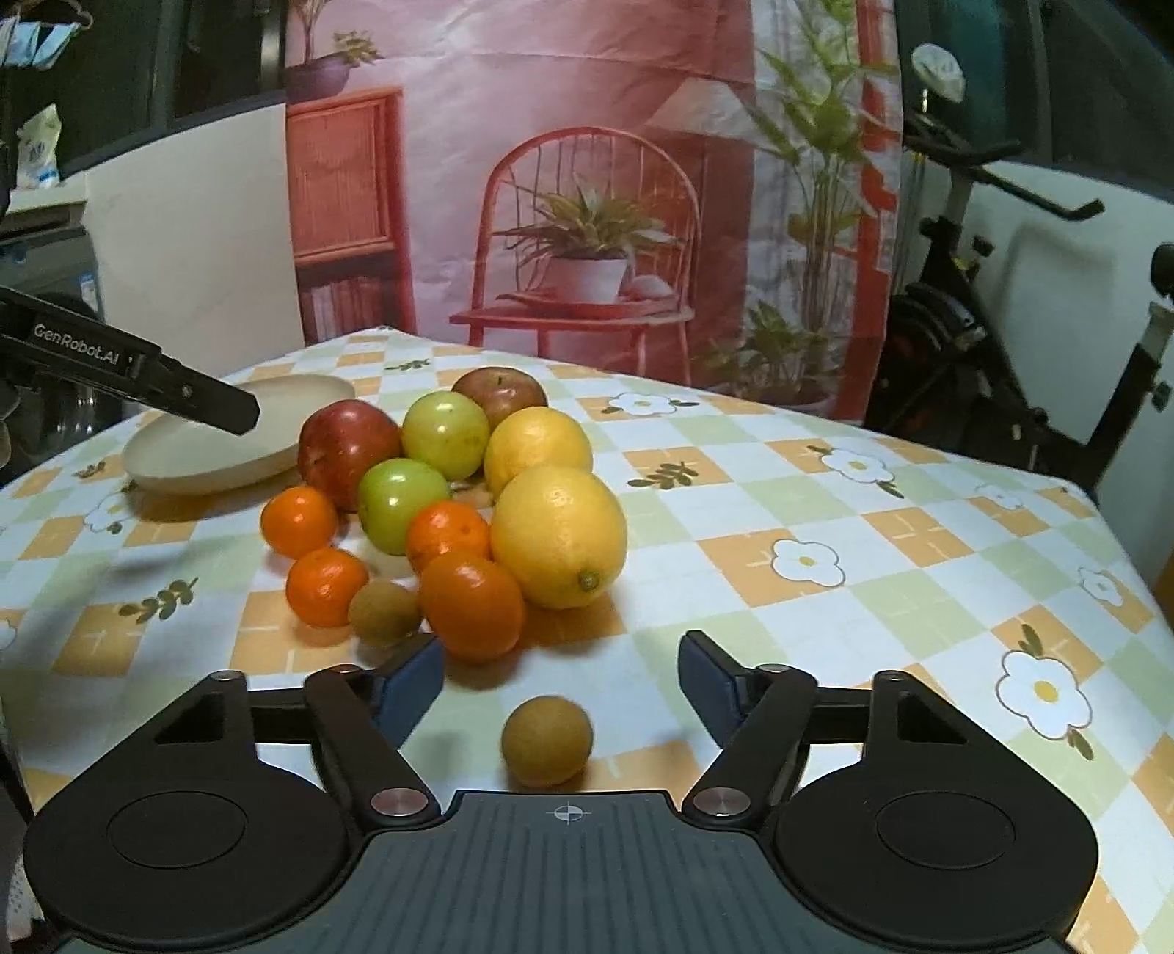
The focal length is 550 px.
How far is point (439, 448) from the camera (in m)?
0.28
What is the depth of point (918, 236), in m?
1.05
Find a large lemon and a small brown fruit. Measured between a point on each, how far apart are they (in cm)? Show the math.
Large lemon: at (558, 536), depth ≈ 20.6 cm
Small brown fruit: at (548, 742), depth ≈ 14.5 cm
Difference in the image plane ≈ 5.6 cm
Depth difference = 20.6 - 14.5 = 6.1 cm
Distance = √(difference in the image plane² + depth difference²) = √(5.6² + 6.1²) = 8.3 cm
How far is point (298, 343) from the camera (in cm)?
118.6
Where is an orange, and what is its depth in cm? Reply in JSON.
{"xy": [470, 606], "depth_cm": 19.2}
